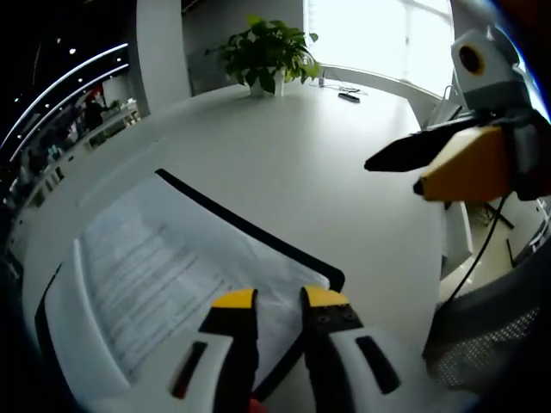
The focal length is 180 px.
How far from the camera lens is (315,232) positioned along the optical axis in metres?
0.17

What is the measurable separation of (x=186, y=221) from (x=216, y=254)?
0.187ft

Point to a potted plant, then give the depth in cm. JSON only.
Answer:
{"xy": [266, 56], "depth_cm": 41.8}

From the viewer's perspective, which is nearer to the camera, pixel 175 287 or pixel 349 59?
pixel 175 287

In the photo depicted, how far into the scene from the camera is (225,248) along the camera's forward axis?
0.15 m

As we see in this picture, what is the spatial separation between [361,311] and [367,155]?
24.5cm

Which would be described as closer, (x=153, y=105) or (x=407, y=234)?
(x=407, y=234)

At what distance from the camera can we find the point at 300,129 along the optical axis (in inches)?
13.53

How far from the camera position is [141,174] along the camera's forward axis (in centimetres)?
26.0

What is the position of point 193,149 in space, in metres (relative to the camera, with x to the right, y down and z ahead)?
(-0.162, -0.108, 0.305)

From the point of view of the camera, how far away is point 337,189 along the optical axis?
0.683 ft

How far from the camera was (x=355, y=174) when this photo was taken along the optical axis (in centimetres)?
23.0

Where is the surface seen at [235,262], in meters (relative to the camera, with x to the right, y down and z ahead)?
(-0.034, 0.045, 0.138)

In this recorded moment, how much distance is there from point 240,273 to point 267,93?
67.8 cm

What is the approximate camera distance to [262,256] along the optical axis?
0.464 feet

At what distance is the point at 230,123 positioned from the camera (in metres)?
0.39

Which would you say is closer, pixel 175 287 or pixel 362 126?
pixel 175 287

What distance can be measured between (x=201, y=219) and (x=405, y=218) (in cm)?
22.4
